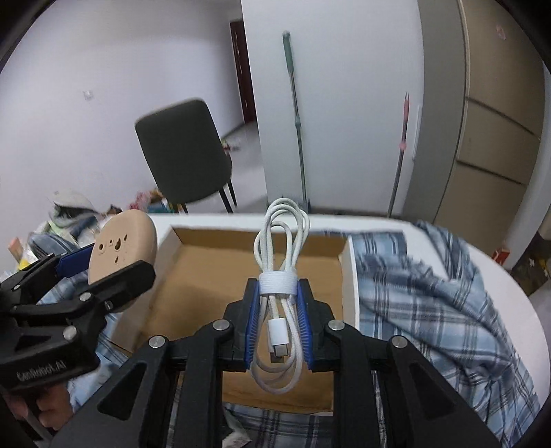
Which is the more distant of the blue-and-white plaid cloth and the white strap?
The blue-and-white plaid cloth, by depth.

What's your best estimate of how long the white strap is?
Approximately 2.0 cm.

